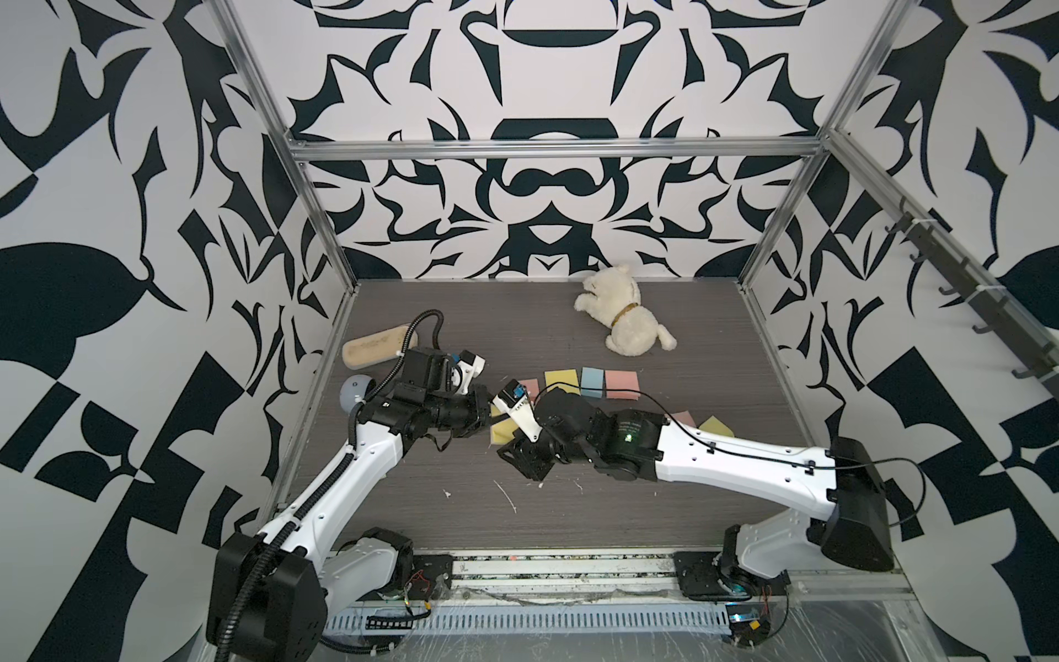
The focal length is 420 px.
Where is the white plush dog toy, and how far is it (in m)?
(612, 297), 1.054 m
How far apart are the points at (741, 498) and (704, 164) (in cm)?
79.4
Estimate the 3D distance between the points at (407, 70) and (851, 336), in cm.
105.3
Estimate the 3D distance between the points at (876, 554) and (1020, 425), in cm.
39.6
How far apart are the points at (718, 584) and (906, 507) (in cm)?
36.3
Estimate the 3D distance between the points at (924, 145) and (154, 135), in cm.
123.5
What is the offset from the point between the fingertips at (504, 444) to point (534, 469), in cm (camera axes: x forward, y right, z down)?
-9.6, 5.0, 0.8
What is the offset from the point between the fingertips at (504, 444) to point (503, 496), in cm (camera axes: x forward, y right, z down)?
13.0, -1.0, 14.3
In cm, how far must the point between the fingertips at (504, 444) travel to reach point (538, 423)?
20.2
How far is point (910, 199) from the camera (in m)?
0.734
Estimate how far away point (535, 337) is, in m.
1.098
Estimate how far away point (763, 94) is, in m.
0.866
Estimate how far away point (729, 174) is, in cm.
101.6
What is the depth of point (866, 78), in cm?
81.5
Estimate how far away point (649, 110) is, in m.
0.894
